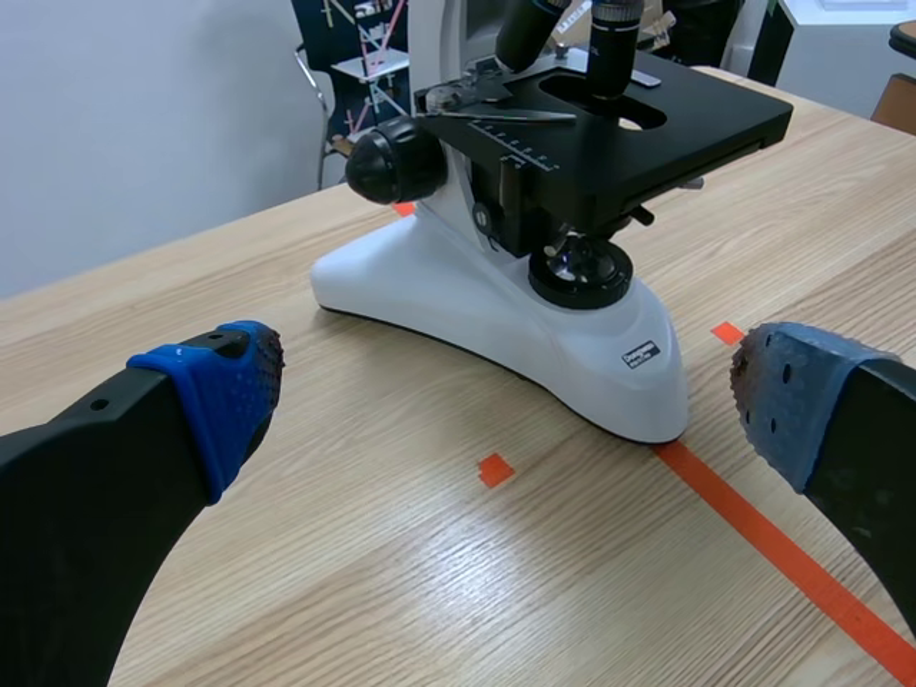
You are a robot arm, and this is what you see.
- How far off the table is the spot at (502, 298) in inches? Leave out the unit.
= 2.5
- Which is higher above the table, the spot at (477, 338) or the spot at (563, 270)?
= spot at (563, 270)
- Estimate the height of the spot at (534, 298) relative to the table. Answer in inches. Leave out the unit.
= 2.9
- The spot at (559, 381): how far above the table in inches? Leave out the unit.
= 1.3
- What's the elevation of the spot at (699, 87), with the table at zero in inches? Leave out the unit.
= 7.4
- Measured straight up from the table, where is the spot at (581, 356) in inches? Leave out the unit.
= 2.3
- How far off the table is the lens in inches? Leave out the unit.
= 11.8
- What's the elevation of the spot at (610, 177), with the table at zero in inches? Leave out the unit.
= 7.3
